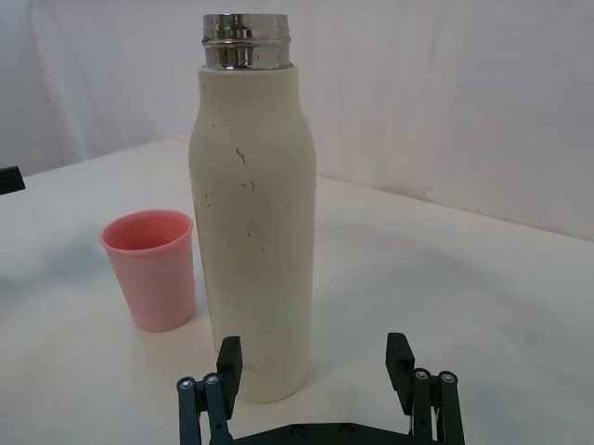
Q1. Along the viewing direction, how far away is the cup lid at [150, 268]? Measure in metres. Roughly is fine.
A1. 0.26

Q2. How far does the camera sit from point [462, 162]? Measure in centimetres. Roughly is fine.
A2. 47

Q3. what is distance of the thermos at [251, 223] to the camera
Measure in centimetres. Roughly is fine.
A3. 18

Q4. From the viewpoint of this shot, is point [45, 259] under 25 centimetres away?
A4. No

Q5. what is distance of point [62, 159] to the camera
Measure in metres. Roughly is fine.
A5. 1.02

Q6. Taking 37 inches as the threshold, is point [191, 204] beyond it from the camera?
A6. No

